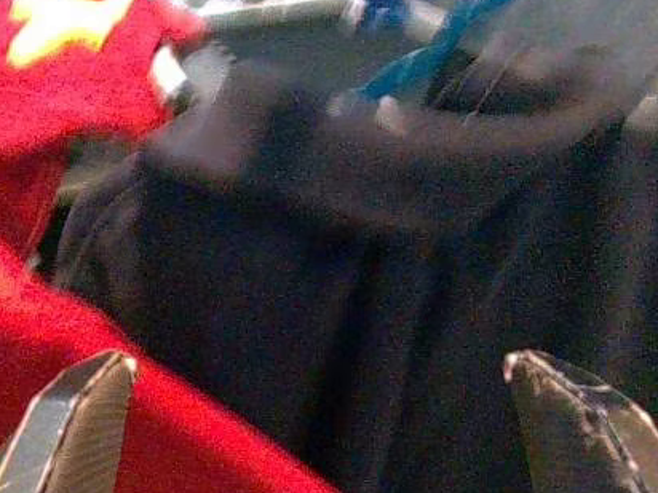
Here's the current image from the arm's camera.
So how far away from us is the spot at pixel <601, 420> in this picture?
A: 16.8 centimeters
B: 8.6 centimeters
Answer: B: 8.6 centimeters
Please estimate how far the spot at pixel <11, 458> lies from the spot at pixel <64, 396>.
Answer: 1.2 centimeters
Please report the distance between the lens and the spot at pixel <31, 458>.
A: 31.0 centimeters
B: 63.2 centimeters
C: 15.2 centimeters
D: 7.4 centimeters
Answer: D: 7.4 centimeters
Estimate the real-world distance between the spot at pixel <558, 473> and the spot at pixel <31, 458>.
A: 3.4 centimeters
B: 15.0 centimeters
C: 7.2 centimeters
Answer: C: 7.2 centimeters
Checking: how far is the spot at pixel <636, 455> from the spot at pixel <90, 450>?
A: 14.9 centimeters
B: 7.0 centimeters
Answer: B: 7.0 centimeters
